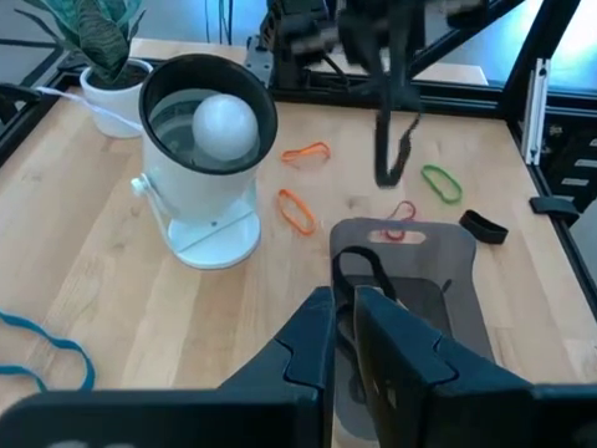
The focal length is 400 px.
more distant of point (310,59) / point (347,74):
Point (347,74).
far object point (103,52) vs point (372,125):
Point (372,125).
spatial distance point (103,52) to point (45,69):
2438 millimetres.
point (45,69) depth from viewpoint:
2433 millimetres.
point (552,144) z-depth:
690 millimetres.
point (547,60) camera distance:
585 millimetres.
